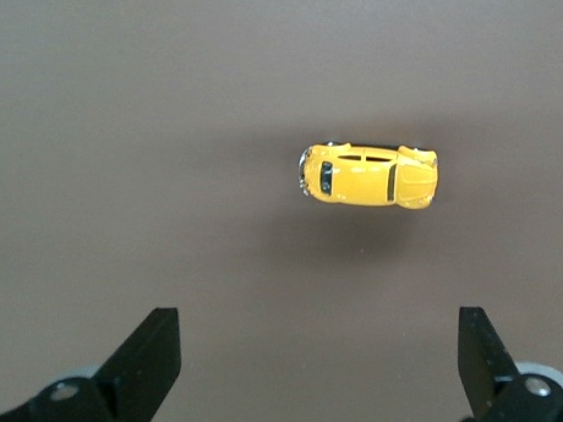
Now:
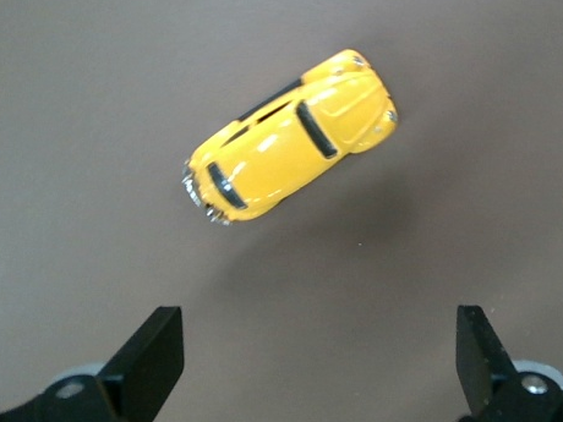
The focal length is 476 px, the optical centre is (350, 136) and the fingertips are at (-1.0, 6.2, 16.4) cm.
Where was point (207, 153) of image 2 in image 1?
[326, 153]
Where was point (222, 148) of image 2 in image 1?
[338, 158]
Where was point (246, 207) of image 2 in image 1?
[328, 195]
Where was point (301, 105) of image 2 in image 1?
[394, 166]
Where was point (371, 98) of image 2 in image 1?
[427, 185]
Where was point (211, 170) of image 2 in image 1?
[324, 164]
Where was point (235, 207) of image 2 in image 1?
[321, 190]
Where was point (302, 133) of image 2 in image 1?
[386, 181]
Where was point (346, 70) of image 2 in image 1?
[426, 163]
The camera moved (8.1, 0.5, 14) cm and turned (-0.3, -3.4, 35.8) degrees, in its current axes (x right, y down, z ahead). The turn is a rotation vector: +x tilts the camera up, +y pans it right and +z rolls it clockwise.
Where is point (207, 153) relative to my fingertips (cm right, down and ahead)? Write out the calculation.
Same point in image 1: (326, 153)
Lens distortion: small
With the camera's turn undone = (326, 153) rotated by (0.3, 3.4, -35.8) degrees = (366, 153)
Disparity in x = 366 - 207 = 159 px
Pixels from centre = 366 - 350 = 16 px
Depth = (focal length · move right - pixels from centre · move ahead) / disparity = (476 · 8.1 - 16 · 14) / 159 = (3855.6 - 224) / 159 = 3631.6 / 159 = 22.8 cm
Right of the camera = (x - centre x) · depth / focal length = (207 - 350) · 22.8 / 476 = -6.8 cm
Down from the camera = (y - centre y) · depth / focal length = (153 - 136) · 22.8 / 476 = 0.8 cm
Offset = (right, down, depth) - fingertips = (-6.8, 0.8, 22.8) - (-1.0, 6.2, 16.4) = (-5.8, -5.4, 6.4) cm
Is that point where the fingertips would close? no
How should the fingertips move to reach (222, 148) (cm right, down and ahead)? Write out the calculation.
Same point in image 1: (338, 158)
Lens distortion: small
With the camera's turn undone = (338, 158) rotated by (0.3, 3.4, -35.8) degrees = (379, 150)
Disparity in x = 379 - 222 = 157 px
Pixels from centre = 379 - 350 = 29 px
Depth = (focal length · move right - pixels from centre · move ahead) / disparity = (476 · 8.1 - 29 · 14) / 157 = (3855.6 - 406) / 157 = 3449.6 / 157 = 22.0 cm
Right of the camera = (x - centre x) · depth / focal length = (222 - 350) · 22.0 / 476 = -5.9 cm
Down from the camera = (y - centre y) · depth / focal length = (148 - 136) · 22.0 / 476 = 0.6 cm
Offset = (right, down, depth) - fingertips = (-5.9, 0.6, 22.0) - (-1.0, 6.2, 16.4) = (-4.9, -5.6, 5.6) cm
Is that point where the fingertips would close? no
